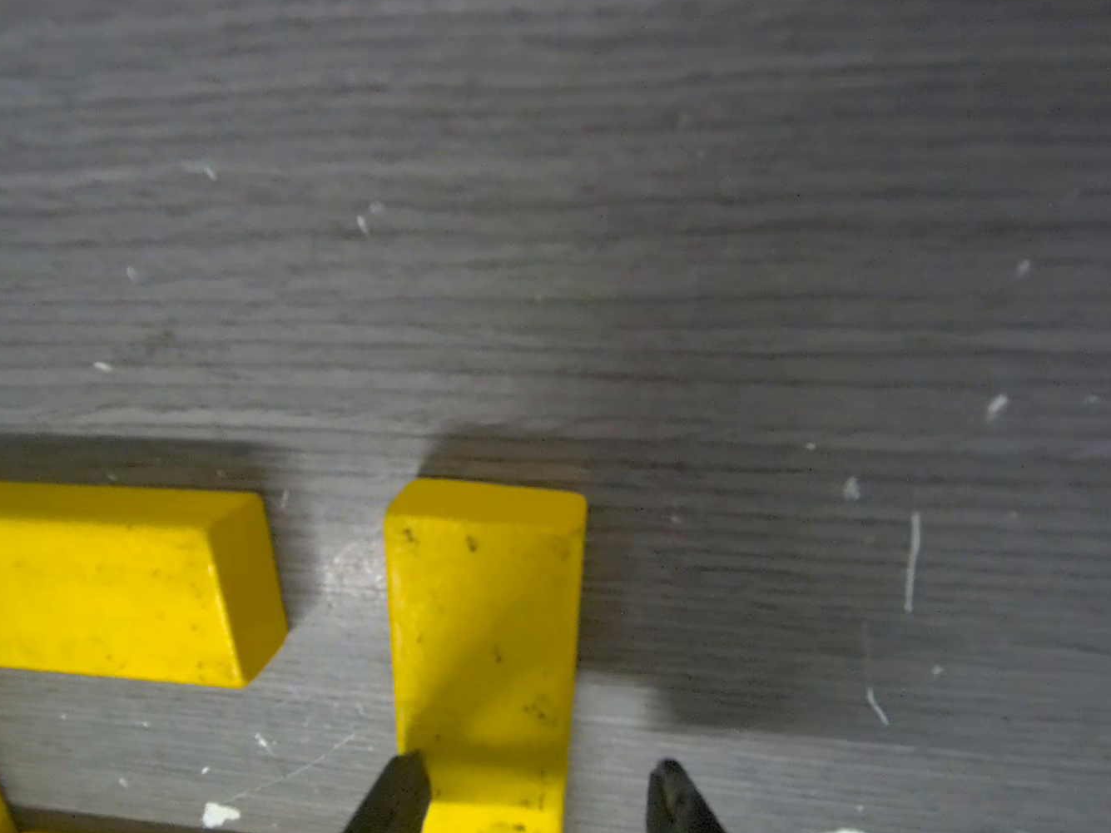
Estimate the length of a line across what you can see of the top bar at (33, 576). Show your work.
Physical size ~ 3.2 cm
Edges: (29, 670), (37, 483)
Apparent size = sqrt((37 - 29)**2 + (670 - 483)**2) = 187 px
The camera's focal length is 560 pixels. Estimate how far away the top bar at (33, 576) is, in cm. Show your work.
Depth = focal length * physical size / apparent size = 560 * 3.2 / 187 = 9.6 cm
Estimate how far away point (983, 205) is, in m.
0.07
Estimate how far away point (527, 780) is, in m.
0.09
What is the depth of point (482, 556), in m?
0.08
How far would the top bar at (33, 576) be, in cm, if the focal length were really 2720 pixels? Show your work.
Depth = focal length * physical size / apparent size = 2720 * 3.2 / 187 = 46.5 cm
